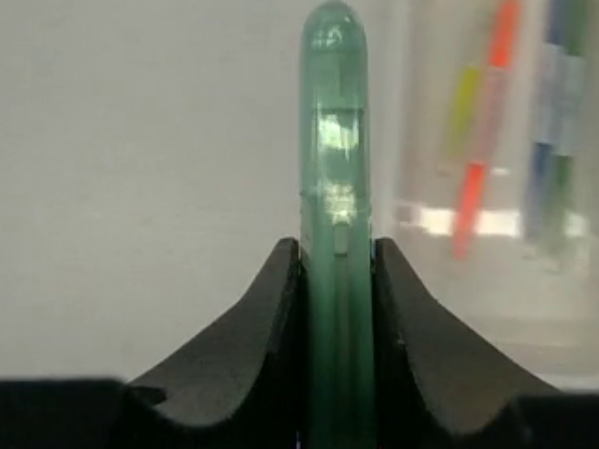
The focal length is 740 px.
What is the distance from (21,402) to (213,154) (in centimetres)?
35.3

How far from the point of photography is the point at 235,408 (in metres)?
0.074

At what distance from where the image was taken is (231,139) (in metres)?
0.383

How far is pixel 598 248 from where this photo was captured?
32.6 cm

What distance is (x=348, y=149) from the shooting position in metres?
0.124

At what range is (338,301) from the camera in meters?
0.122

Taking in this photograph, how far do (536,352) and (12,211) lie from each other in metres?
0.279

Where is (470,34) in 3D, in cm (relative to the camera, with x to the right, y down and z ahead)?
(8.4, -9.3, 35.2)

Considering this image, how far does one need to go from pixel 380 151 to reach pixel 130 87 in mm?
142

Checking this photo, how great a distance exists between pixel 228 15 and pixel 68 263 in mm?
155

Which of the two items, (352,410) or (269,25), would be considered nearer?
(352,410)

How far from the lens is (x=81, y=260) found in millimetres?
395

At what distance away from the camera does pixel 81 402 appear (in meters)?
0.036

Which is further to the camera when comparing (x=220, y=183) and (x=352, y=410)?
(x=220, y=183)

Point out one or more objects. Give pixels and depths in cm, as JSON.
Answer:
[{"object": "green marker", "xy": [335, 123], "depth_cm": 12.5}]

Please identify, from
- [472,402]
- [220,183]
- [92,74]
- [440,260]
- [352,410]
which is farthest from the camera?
[92,74]

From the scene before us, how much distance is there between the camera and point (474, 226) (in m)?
0.344

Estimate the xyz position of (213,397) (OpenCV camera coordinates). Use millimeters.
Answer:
(-9, 18, 79)
